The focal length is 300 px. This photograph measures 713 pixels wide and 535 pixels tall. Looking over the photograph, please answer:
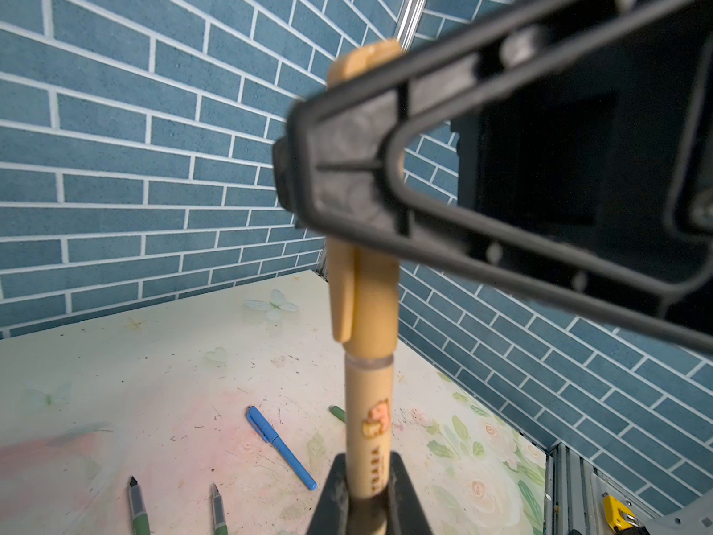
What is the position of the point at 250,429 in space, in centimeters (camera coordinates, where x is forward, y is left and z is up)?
(40.6, 14.5, -20.9)

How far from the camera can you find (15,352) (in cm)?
38.1

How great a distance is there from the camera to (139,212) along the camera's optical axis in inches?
17.61

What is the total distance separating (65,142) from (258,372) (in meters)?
0.361

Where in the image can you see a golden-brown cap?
(372, 306)

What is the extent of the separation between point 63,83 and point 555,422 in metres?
0.935

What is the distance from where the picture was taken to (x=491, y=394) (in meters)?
0.685

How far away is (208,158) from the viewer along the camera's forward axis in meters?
0.486

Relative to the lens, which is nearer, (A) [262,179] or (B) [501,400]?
(A) [262,179]

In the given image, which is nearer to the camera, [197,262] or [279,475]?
[279,475]

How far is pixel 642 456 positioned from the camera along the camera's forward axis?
545mm

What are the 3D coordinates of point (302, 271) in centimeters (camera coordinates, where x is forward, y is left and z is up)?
(80.8, 14.4, -1.5)

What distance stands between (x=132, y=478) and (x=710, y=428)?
2.895ft

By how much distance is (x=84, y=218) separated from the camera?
0.402 meters

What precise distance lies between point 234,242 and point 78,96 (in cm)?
29.2

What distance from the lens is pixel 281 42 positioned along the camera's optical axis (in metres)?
0.488

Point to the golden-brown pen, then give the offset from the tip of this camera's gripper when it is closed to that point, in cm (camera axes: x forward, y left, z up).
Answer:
(367, 417), offset (-2.4, 0.1, 2.4)

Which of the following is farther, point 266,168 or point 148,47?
point 266,168

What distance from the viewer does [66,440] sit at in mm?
324
